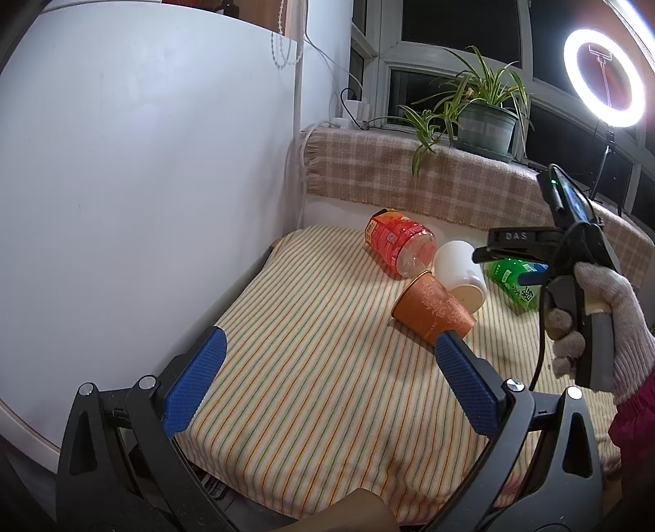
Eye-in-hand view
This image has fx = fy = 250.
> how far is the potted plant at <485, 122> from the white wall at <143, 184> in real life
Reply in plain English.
My estimate is 59.1 centimeters.
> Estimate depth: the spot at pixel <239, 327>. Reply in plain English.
28.5 centimeters.
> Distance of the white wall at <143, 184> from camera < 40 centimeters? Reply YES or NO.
YES.
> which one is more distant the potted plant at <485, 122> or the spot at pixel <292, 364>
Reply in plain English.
I think the potted plant at <485, 122>.
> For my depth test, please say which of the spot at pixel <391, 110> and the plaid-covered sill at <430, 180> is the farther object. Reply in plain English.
The spot at pixel <391, 110> is the more distant one.
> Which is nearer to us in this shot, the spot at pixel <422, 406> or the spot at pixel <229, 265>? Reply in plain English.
Going with the spot at pixel <422, 406>.
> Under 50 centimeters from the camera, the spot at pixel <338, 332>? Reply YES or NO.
YES.
